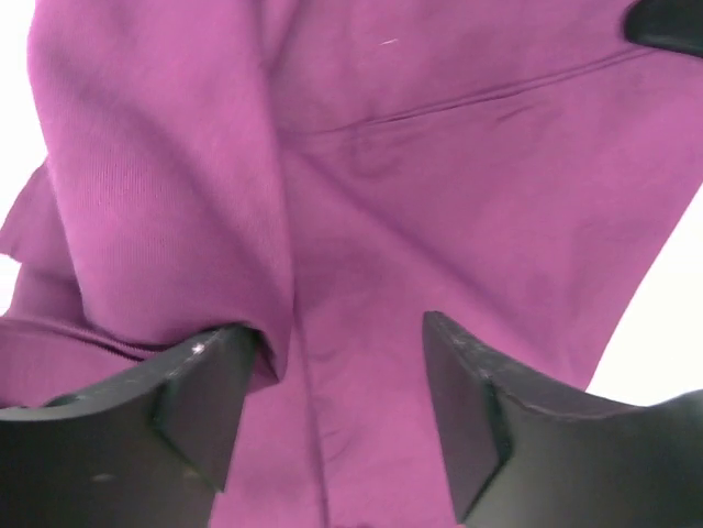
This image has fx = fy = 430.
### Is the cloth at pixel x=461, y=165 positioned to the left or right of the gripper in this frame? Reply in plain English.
Measured against the claw, the cloth at pixel x=461, y=165 lies right.

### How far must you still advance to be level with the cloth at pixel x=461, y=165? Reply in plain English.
The approach depth from the fingertips to the cloth at pixel x=461, y=165 is about 12 cm.

